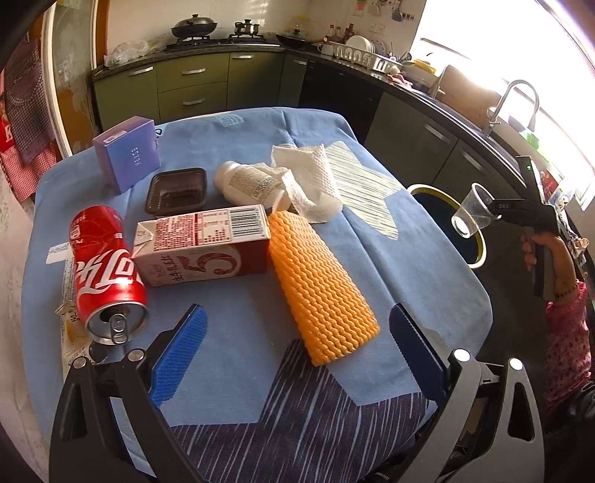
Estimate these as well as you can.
Query: Please determine how far apart the point at column 432, row 261 and the bench at column 241, row 327 are.
Result: ~24.6 centimetres
Query: please estimate depth for the bench at column 241, row 327
Result: ~17.9 centimetres
Query: Distance of the can at column 105, row 271 from the lens?
Result: ~11.1 centimetres
Query: Where along the depth axis is the point at column 114, row 307, counting from the camera?
Result: ~11.3 centimetres
Query: Using depth, how far is the point at column 142, row 314 from the point at column 250, row 408?
Result: ~10.7 centimetres
Query: Tell me how far into the scene the point at column 142, row 314 sits, measured from the camera.
Result: ~13.5 centimetres
Query: Depth of the point at column 437, row 171 from the viewer?
Result: ~74.7 centimetres
Query: which is nearer, the point at column 357, row 90 or the point at column 192, row 126
Result: the point at column 192, row 126
